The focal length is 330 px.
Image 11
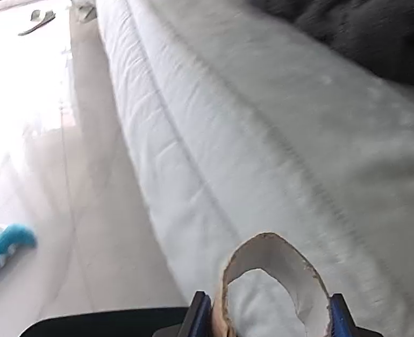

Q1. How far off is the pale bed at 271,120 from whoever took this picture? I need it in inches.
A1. 8.7

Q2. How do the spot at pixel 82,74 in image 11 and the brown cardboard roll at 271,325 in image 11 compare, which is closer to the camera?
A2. brown cardboard roll at 271,325 in image 11

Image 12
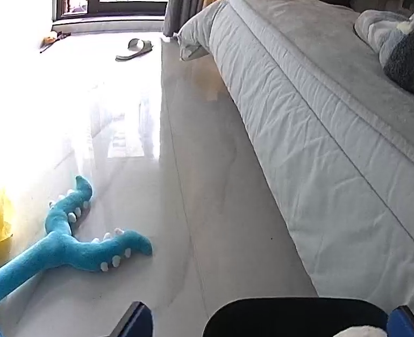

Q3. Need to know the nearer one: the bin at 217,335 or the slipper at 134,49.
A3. bin

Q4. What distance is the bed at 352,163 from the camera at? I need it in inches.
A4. 15.0

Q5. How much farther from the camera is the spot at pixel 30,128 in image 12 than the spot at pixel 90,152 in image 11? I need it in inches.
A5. 8.7

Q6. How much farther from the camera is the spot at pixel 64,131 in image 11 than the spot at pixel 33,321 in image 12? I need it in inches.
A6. 12.1

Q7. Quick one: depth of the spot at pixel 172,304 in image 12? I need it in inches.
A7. 23.3

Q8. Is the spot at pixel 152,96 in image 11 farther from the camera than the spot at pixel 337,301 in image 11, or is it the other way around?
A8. spot at pixel 152,96 in image 11

